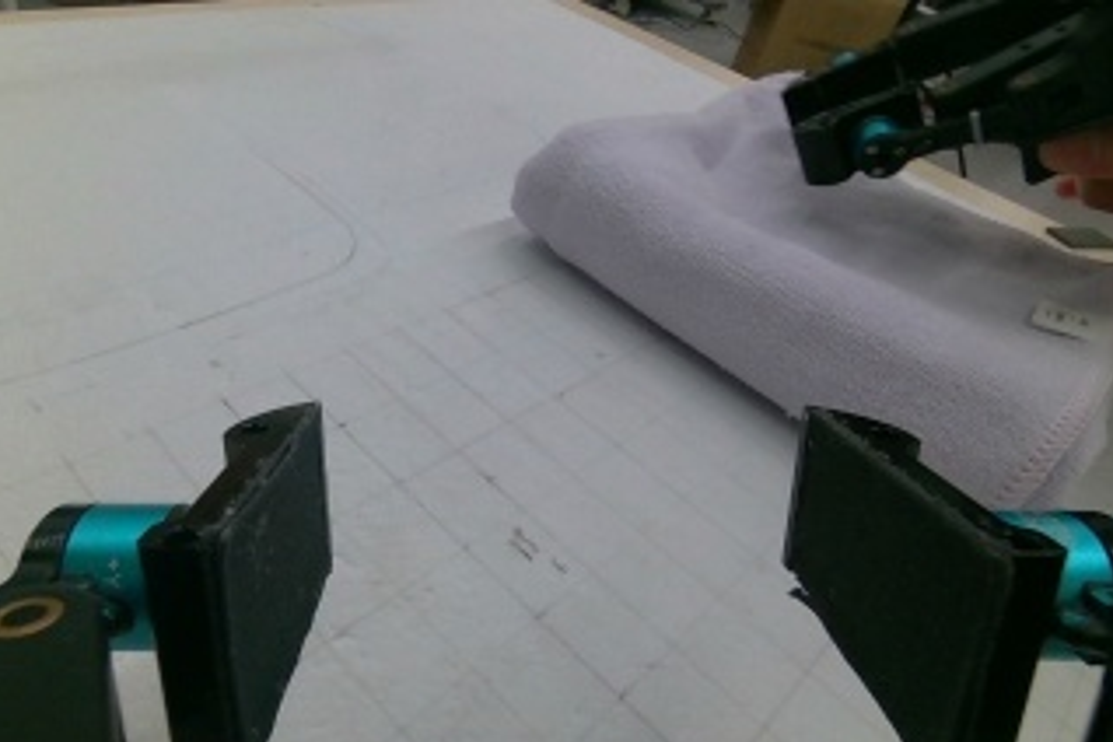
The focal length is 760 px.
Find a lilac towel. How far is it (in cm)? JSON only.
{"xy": [848, 288], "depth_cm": 22.0}
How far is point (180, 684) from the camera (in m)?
0.072
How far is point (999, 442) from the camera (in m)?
0.194
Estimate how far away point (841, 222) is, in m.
0.274
